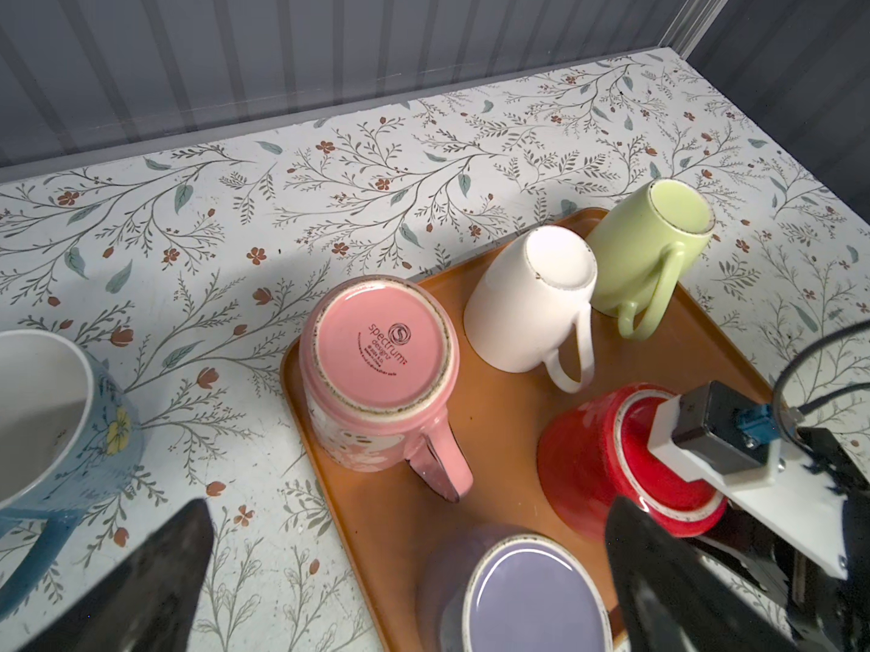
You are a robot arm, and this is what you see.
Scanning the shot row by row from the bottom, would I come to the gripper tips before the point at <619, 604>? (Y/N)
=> N.
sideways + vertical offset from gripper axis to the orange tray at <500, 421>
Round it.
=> It's 3 inches right and 6 inches down.
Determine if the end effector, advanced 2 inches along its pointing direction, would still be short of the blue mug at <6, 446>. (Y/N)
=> Y.
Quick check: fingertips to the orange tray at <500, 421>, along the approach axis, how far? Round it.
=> Close to 7 inches.
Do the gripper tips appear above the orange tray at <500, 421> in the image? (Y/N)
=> N.
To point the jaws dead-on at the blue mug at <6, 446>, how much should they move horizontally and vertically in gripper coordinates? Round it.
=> Move the gripper 9 inches left and 4 inches down.
